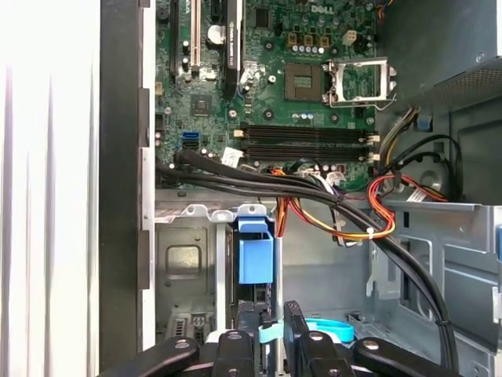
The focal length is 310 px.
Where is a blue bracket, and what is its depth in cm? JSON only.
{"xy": [256, 239], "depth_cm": 19.2}
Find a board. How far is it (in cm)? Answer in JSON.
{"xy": [271, 21], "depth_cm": 33.6}
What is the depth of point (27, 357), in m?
0.309
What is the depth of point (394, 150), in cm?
36.1
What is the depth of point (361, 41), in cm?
35.1
